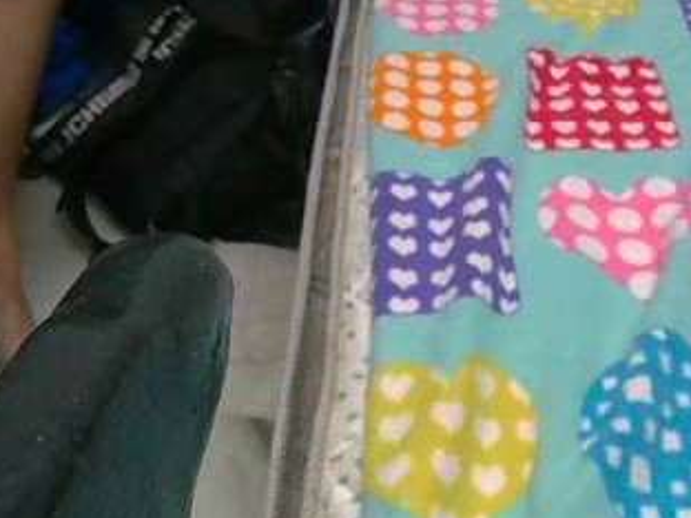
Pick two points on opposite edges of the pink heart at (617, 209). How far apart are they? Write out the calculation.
Real size ≈ 9.7 cm
Edge pixels: (569, 177), (671, 245)
Size in the image = √((671 − 569)² + (245 − 177)²) = 123 px
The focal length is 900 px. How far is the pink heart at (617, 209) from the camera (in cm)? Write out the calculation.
Distance from the camera = focal length × real size ÷ size in the image = 900 × 9.7 ÷ 123 = 71.0 cm
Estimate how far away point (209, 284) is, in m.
0.095
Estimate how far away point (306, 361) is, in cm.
59.2
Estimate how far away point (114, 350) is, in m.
0.073
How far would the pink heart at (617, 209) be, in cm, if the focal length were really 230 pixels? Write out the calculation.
Distance from the camera = focal length × real size ÷ size in the image = 230 × 9.7 ÷ 123 = 18.1 cm
